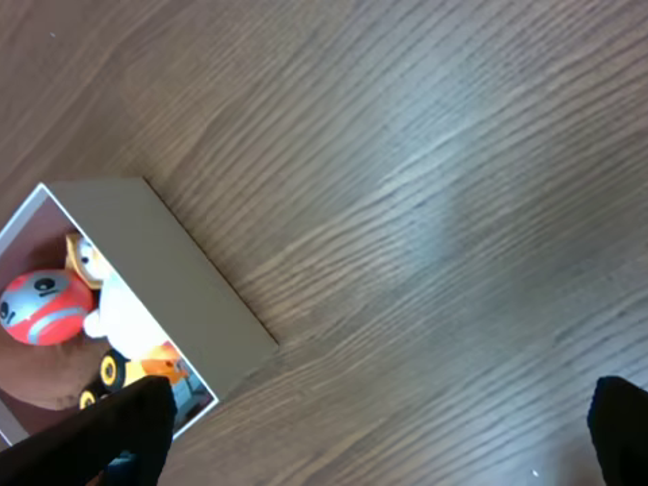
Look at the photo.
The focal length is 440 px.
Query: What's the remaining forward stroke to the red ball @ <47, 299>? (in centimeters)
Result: 20.4 centimeters
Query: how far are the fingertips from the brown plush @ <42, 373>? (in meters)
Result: 0.377 meters
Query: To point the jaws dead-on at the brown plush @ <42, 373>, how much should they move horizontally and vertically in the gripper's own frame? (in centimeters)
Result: Left by 27.0 centimeters; down by 17.1 centimeters
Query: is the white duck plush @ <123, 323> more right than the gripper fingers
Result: No
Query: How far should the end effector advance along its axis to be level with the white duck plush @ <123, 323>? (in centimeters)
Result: 19.9 centimeters
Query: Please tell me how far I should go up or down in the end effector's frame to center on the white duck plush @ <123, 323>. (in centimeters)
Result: Down by 12.1 centimeters
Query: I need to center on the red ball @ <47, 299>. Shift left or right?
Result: Left
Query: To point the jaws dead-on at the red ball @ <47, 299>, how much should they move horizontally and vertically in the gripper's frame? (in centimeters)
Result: Left by 24.7 centimeters; down by 10.3 centimeters
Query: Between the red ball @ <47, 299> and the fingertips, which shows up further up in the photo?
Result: The red ball @ <47, 299>
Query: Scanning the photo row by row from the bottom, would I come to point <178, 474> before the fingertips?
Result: Yes
